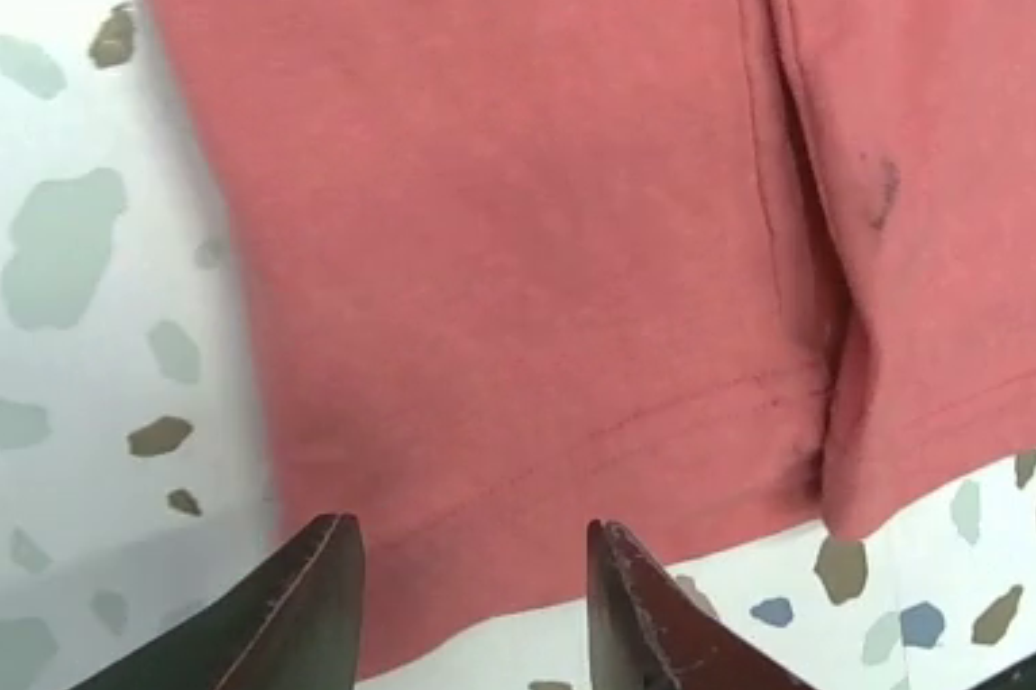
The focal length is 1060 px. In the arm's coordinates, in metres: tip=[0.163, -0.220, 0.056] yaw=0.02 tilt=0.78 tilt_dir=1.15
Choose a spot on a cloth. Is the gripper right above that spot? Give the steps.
Cloth: at (712, 98)
Going straight down, the gripper lands at: (375, 462)
Offset right in the picture ~ 0.069 m
Offset up in the picture ~ 0.068 m
Picture right, in the arm's axes = (cos(yaw), sin(yaw)) = (cos(0.02), sin(0.02)) = (1.000, 0.020)
Picture up, in the arm's axes = (-sin(yaw), cos(yaw)) = (-0.020, 1.000)
Move = offset right * picture right + offset up * picture up = 0.069 * (1.000, 0.020) + 0.068 * (-0.020, 1.000) = (0.068, 0.069) m
New position = tip + move = (0.163, -0.220) + (0.068, 0.069) = (0.231, -0.151) m
Distance to move = sqrt(0.068**2 + 0.069**2) = 0.097 m
Lined up (within 0.02 m)? 0.097 >= 0.02, so no
